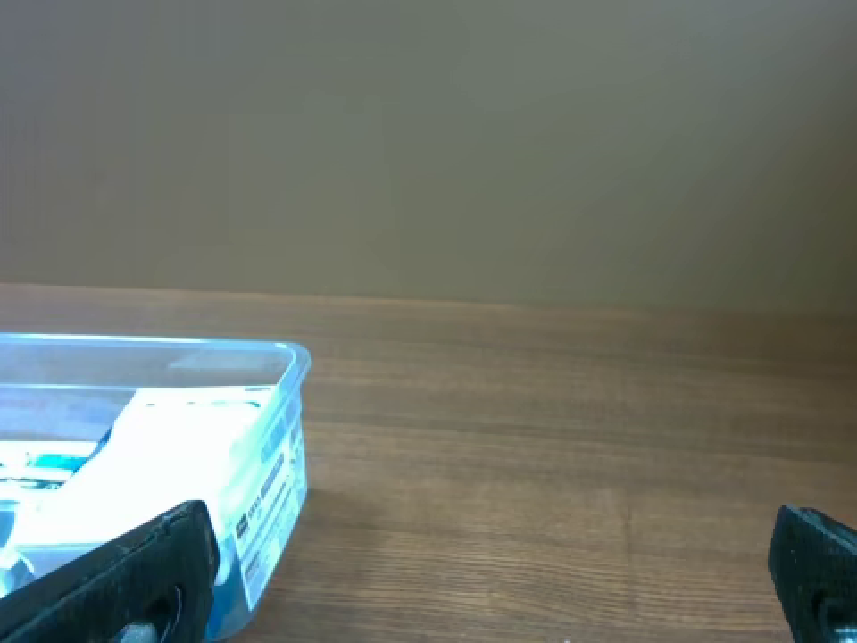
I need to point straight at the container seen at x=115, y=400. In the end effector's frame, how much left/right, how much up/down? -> 22.8 centimeters to the left; 10.8 centimeters down.
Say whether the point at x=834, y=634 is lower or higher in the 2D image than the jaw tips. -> Lower.
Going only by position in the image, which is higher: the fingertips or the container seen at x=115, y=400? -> The container seen at x=115, y=400.
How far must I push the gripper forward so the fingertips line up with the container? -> 20.7 centimeters.
